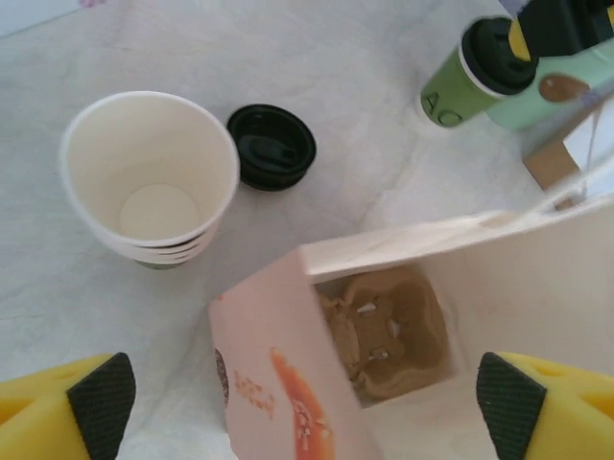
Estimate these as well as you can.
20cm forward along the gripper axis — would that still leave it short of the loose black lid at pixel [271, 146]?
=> Yes.
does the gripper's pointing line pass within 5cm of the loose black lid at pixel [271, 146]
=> Yes.
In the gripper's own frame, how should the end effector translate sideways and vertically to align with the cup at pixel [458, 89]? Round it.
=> Right by 17cm, then up by 3cm.
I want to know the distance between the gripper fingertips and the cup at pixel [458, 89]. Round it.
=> About 40cm.
